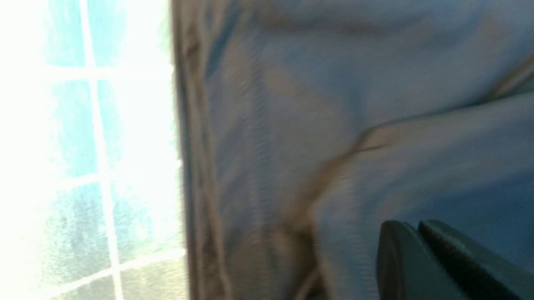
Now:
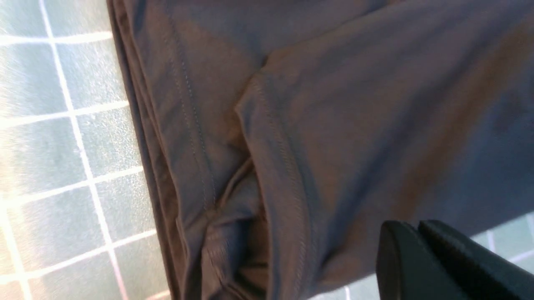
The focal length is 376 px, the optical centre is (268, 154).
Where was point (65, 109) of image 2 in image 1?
[96, 167]
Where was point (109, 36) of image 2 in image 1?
[169, 70]
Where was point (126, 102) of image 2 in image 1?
[178, 163]
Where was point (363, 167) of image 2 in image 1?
hidden
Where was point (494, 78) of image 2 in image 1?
out of view
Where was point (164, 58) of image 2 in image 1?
[237, 112]
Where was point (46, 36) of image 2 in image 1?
[84, 66]
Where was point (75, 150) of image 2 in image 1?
[101, 222]
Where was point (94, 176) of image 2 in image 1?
[121, 256]
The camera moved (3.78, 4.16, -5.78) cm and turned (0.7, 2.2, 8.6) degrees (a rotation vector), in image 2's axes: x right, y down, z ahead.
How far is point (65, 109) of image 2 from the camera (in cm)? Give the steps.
Match in image 1: (96, 167)
Lens distortion: small
With the camera's turn undone = (96, 167) rotated by (-0.7, -2.2, -8.6) degrees = (82, 199)
Parallax in y = 199 - 109 = 90 px
Pixels from centre = 199 - 154 = 45 px
Depth = (focal length · move down - pixels from centre · move ahead) / parallax = (376 · 4.16 - 45 · (-5.78)) / 90 = (1564.16 - (-260.1)) / 90 = 1824.26 / 90 = 20.3 cm
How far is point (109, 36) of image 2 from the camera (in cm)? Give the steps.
Match in image 1: (169, 70)
Lens distortion: small
With the camera's turn undone = (169, 70) rotated by (-0.7, -2.2, -8.6) degrees = (142, 91)
Parallax in y = 91 - 36 = 55 px
Pixels from centre = 91 - 154 = -63 px
Depth = (focal length · move down - pixels from centre · move ahead) / parallax = (376 · 4.16 - (-63) · (-5.78)) / 55 = (1564.16 - 364.14) / 55 = 1200.02 / 55 = 21.8 cm
